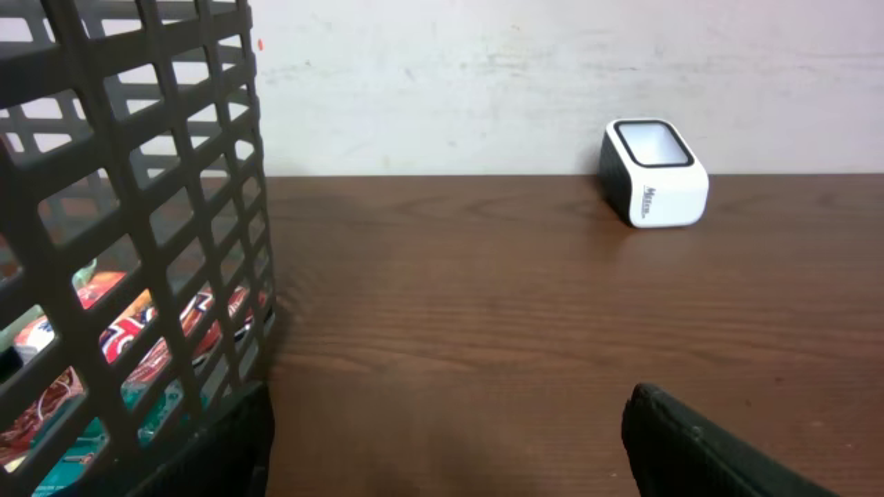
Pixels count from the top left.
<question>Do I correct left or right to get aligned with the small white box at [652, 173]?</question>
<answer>Right.</answer>
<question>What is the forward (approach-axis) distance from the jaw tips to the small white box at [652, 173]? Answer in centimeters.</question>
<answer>37.8 cm.</answer>
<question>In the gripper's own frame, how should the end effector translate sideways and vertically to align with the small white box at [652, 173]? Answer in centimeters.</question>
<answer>Right: 21.3 cm, then down: 6.0 cm.</answer>
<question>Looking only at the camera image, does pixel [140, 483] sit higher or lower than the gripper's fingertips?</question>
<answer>Lower.</answer>
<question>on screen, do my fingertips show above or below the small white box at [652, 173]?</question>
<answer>Below.</answer>
